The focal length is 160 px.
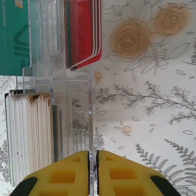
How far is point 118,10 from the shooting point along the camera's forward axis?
16.4 cm

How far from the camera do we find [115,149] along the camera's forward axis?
17.6 centimetres

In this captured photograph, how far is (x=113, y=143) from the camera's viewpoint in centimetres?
17.6

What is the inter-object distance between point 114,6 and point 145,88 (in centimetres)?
9.1

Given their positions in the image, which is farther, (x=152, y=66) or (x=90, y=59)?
(x=152, y=66)

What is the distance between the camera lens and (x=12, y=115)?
105 millimetres

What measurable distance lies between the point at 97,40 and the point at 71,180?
2.67 inches

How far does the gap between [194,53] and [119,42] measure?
0.07 m

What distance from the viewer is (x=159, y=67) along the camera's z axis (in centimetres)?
16.1

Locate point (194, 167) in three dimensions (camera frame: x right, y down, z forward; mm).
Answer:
(96, 69, 162)

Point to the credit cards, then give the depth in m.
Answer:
(28, 135), 0.101 m

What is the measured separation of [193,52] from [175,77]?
28 mm

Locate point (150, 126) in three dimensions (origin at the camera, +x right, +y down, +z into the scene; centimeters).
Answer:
(5.4, 3.0, 16.7)

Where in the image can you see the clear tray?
(77,122)

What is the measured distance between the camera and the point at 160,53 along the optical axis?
16.0 cm

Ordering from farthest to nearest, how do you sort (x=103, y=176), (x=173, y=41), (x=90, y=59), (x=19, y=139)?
1. (x=173, y=41)
2. (x=19, y=139)
3. (x=90, y=59)
4. (x=103, y=176)

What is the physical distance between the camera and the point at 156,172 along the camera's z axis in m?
0.07

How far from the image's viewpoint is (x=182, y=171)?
6.47 inches

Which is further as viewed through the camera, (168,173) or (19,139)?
(168,173)
